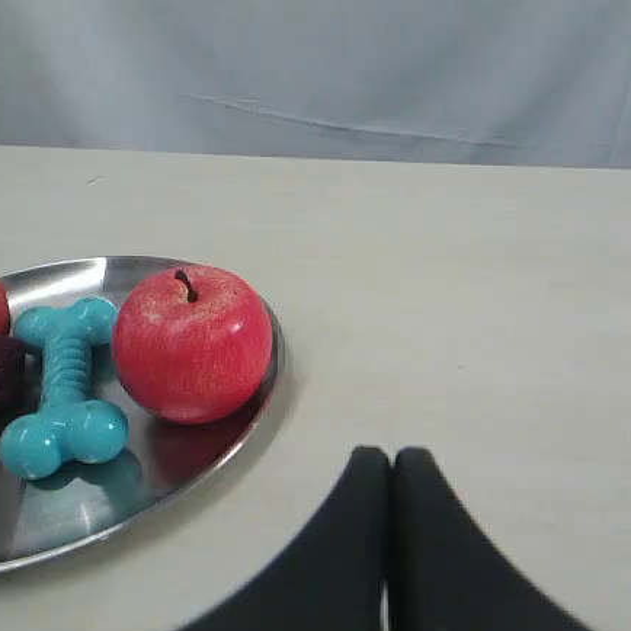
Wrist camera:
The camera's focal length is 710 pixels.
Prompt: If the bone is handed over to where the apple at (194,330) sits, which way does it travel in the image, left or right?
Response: Right

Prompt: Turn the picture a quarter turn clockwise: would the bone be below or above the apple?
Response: Above

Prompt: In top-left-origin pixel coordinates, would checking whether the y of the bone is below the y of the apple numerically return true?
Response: No

